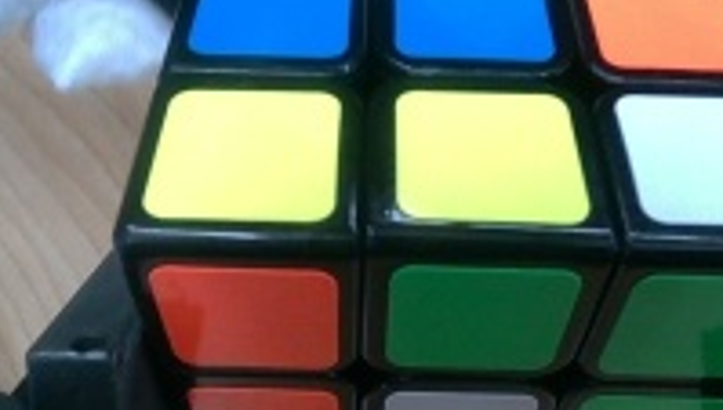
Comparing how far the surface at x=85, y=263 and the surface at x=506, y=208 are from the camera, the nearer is the surface at x=506, y=208.
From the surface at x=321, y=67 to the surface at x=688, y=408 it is 4.4cm.
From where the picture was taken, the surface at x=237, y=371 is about 6.5cm away.
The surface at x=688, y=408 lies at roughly 6.9cm from the camera.
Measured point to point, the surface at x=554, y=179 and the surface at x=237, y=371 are 3.0cm apart.
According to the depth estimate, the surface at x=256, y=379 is 6.6cm from the camera.
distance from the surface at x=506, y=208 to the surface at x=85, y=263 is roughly 16.6cm
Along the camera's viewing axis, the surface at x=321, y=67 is 6.2cm out.
